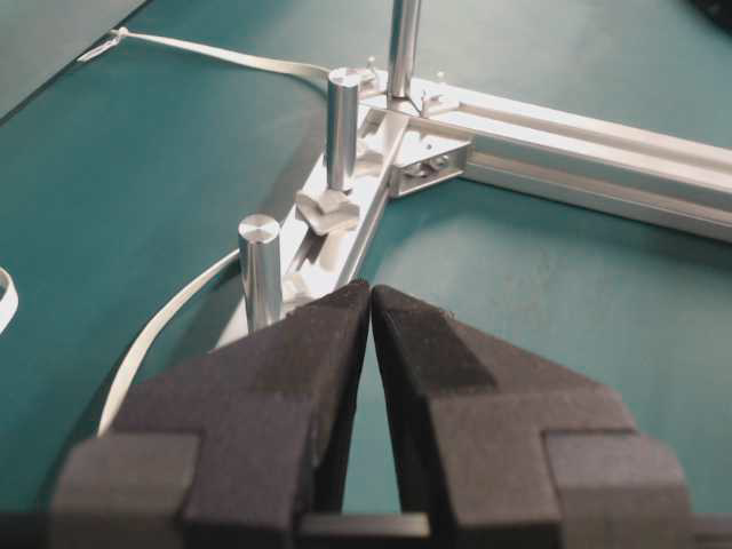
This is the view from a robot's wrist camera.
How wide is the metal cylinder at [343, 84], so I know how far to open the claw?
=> Approximately 0.01 m.
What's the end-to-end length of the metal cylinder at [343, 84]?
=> Approximately 0.05 m.
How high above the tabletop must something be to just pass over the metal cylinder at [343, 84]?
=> Approximately 0.08 m.
